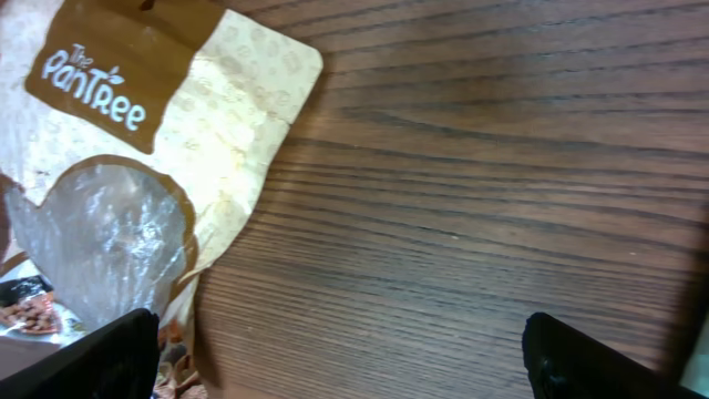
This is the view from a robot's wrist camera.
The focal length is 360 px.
Looking at this photo, what's the depth of pixel (x=626, y=103)? (in centimetres) -> 11.5 centimeters
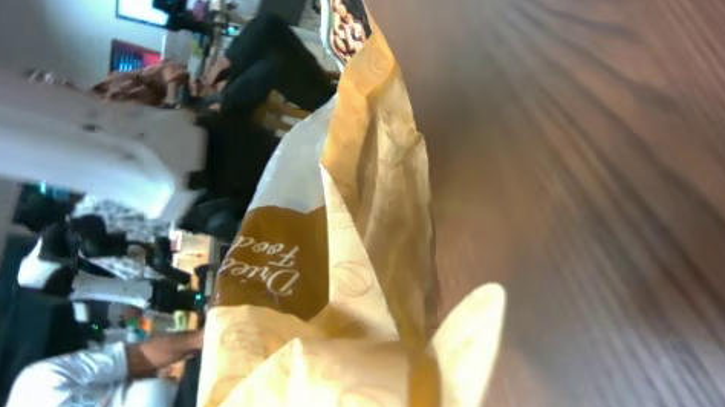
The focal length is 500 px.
Looking at this photo, what's the depth of pixel (x=162, y=147)? (in centimetres) -> 31.5 centimeters
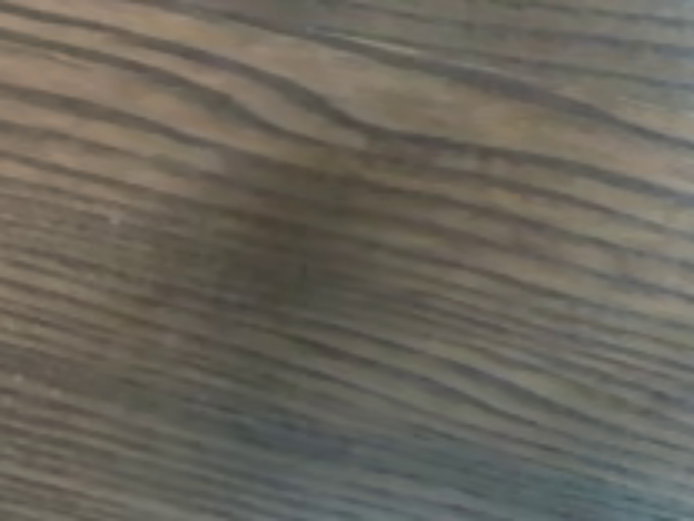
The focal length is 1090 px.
Looking at this photo, what's the depth of pixel (x=448, y=472)? (in centimetres) -> 21.5 centimeters
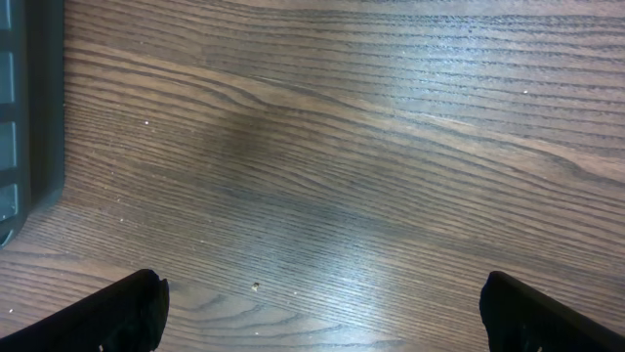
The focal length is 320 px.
Looking at this photo, what's the depth of pixel (x=165, y=240)? (in centimetres) -> 23.8 centimeters
